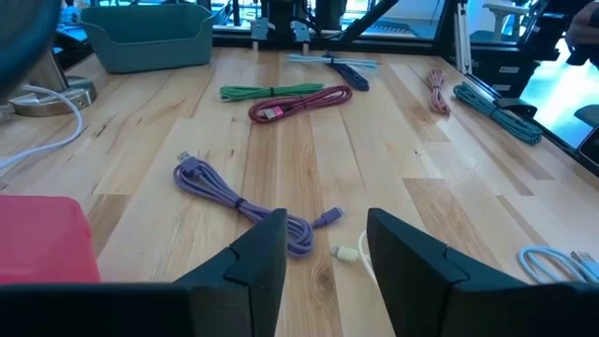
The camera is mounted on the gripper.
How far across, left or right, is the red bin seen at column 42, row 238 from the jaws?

Left 5.8in.

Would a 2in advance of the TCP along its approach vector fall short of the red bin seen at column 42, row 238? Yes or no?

No.

